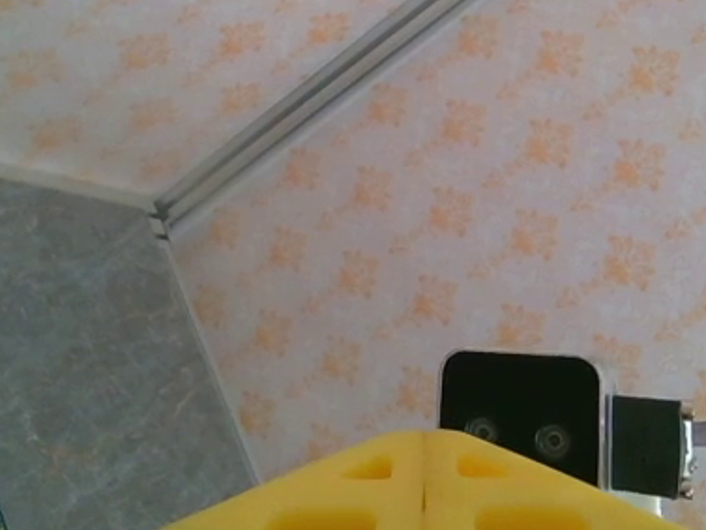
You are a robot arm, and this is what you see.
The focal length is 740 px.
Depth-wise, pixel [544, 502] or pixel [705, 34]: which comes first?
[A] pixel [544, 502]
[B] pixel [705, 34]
A

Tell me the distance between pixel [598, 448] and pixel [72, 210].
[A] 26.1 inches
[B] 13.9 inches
A

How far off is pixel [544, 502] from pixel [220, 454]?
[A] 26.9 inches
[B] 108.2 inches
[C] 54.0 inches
A

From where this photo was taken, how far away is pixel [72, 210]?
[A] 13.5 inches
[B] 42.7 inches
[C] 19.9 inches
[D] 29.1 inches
D

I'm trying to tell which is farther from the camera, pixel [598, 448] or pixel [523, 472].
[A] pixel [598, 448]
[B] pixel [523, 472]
A

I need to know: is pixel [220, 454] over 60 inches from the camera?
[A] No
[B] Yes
A

